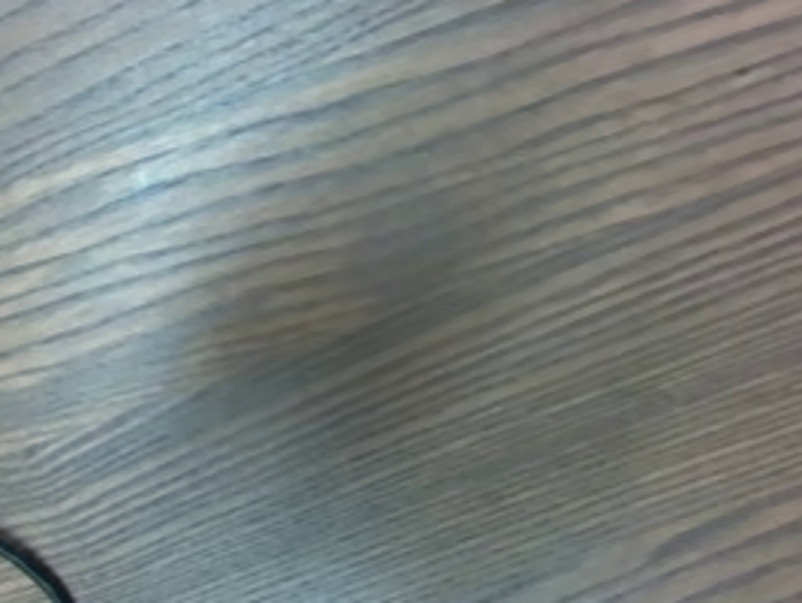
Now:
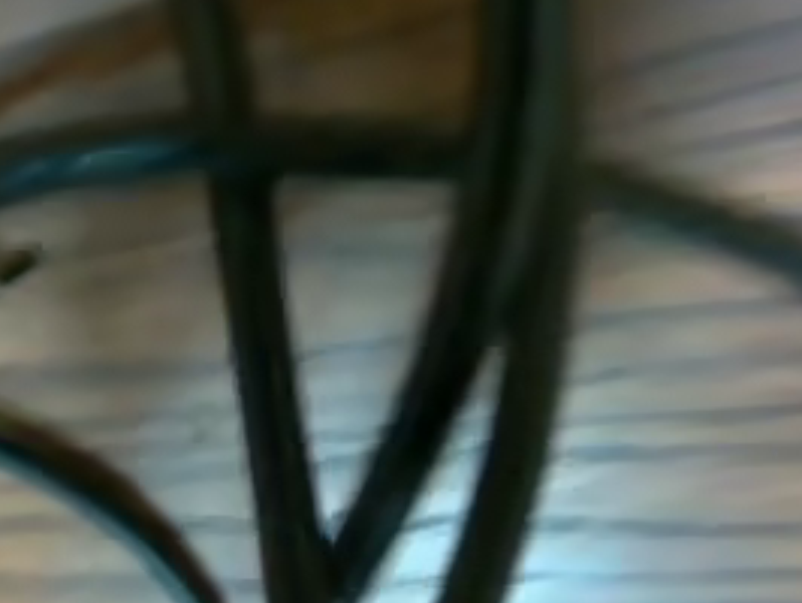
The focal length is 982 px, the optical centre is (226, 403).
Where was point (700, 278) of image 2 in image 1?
out of view
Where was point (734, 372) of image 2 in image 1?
out of view
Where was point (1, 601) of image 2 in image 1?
out of view
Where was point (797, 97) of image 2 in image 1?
out of view
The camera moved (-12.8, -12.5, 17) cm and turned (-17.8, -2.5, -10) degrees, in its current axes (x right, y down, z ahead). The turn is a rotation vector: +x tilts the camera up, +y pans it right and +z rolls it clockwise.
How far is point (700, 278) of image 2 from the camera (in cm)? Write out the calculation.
In image 1: out of view, so can't triangulate
Estimated depth ≈ 9.8 cm
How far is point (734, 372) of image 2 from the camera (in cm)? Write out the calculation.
In image 1: out of view, so can't triangulate
Estimated depth ≈ 10.2 cm
